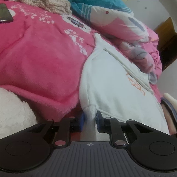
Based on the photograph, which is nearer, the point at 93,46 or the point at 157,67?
the point at 93,46

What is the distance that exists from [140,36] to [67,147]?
0.859m

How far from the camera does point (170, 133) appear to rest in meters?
0.388

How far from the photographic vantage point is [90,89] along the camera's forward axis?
0.566 ft

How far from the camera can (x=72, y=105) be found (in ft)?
0.475

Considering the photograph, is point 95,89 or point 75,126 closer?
point 75,126

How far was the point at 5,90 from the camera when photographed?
0.342 ft

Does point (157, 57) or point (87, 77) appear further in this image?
point (157, 57)

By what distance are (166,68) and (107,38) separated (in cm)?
193.8

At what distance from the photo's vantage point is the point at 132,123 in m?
0.087

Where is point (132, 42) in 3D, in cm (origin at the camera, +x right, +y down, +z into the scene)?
(33.9, -35.9, 69.3)

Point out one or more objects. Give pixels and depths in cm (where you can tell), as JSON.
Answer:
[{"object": "white sweatshirt", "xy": [111, 87]}, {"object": "ribbed cuff", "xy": [89, 110], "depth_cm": 13.7}, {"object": "pink fleece blanket", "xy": [35, 61], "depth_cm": 13.7}, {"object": "rumpled pink patterned quilt", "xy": [137, 41], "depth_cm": 68.3}]

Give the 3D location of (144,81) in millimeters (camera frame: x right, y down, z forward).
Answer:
(308, -41, 509)

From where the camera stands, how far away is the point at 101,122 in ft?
0.337

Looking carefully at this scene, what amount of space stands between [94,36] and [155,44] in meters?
1.068

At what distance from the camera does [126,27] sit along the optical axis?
58.0cm

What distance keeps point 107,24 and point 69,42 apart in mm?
500

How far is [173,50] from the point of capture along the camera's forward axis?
5.788 feet
